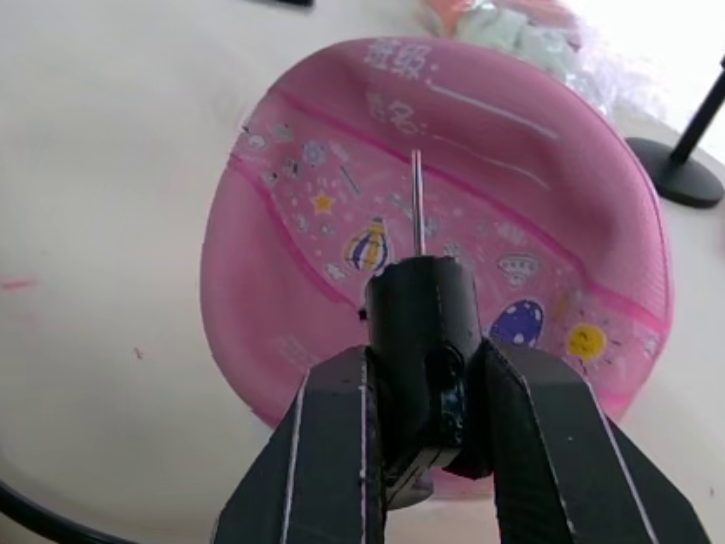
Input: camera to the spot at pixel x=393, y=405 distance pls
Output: 9.6 centimetres.
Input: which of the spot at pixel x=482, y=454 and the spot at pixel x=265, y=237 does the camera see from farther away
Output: The spot at pixel x=265, y=237.
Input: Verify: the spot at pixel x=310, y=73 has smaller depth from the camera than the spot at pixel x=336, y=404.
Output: No.
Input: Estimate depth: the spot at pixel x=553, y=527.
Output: 6.4 centimetres.
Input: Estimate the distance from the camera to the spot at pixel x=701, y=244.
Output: 52.5 centimetres.
